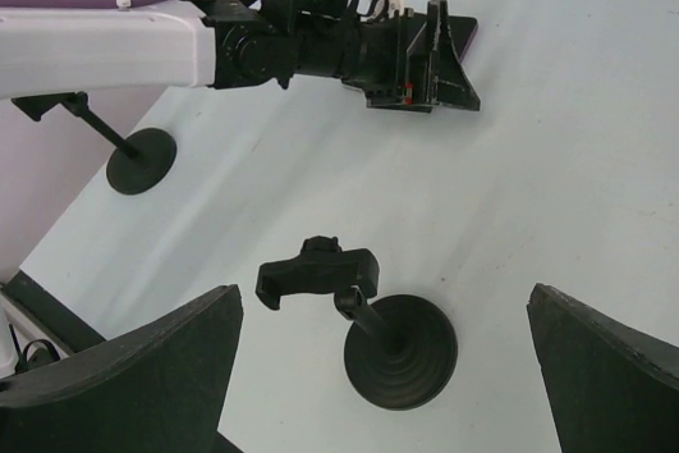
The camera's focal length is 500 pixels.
### How much approach distance remains between the fingertips and the small stand at x=400, y=342?
Options: 0.146m | 0.498m | 0.079m | 0.269m
0.146m

### Should you shift left or right to be lined up with the small stand at x=400, y=342?
Options: right | left
right

